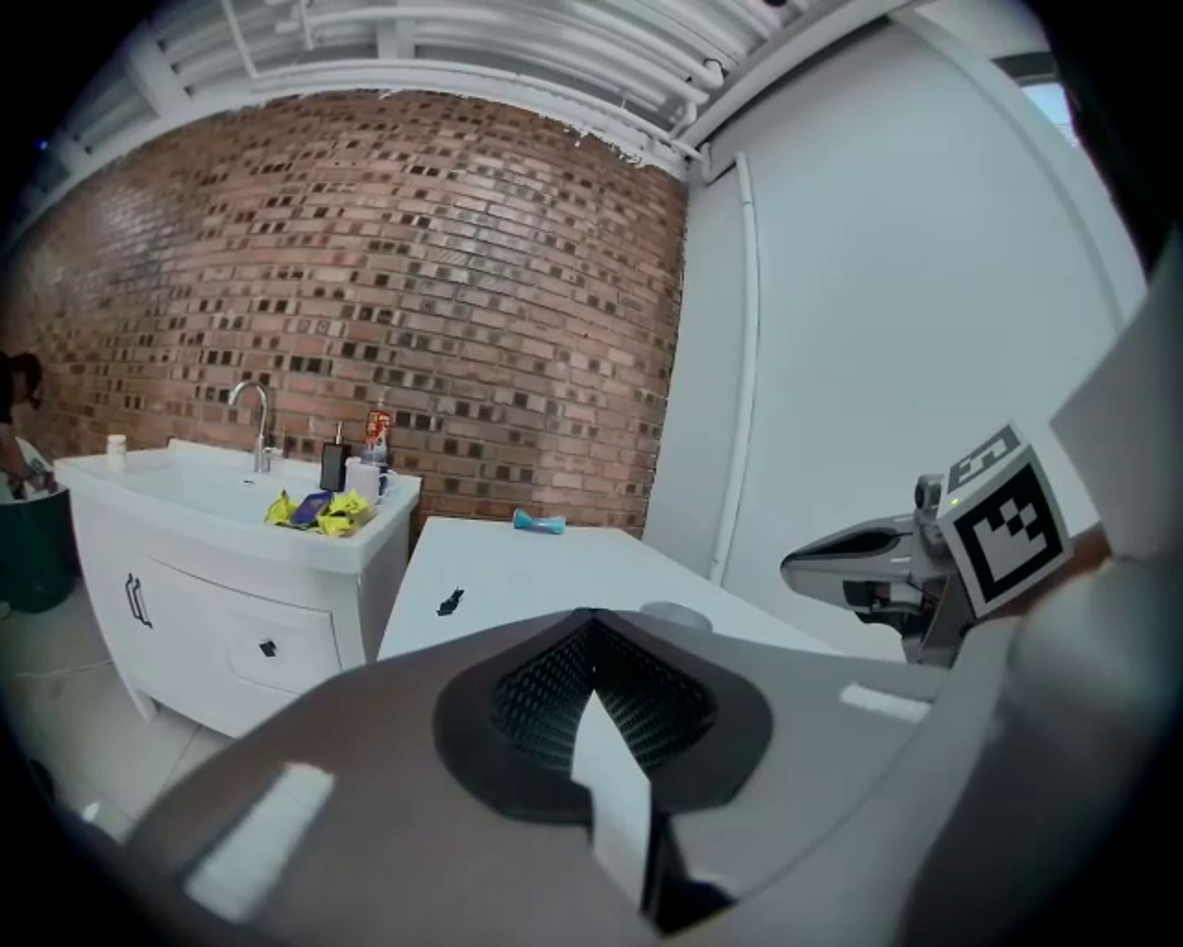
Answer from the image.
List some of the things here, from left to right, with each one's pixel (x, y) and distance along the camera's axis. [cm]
1. black bottle: [335, 454], 58.6 cm
2. yellow cleaning cloth: [348, 513], 39.5 cm

